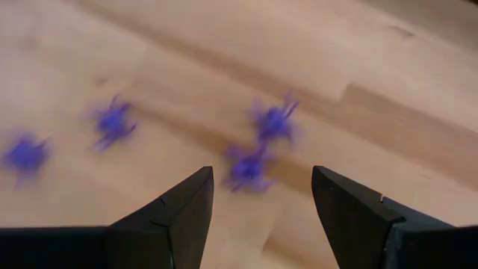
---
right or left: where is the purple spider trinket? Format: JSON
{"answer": "left"}

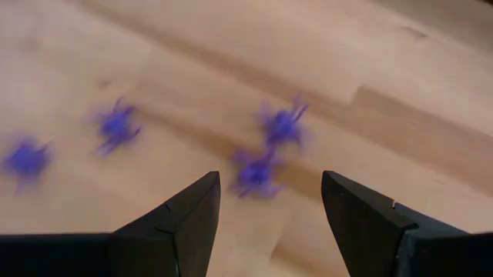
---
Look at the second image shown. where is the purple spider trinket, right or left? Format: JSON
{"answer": "left"}

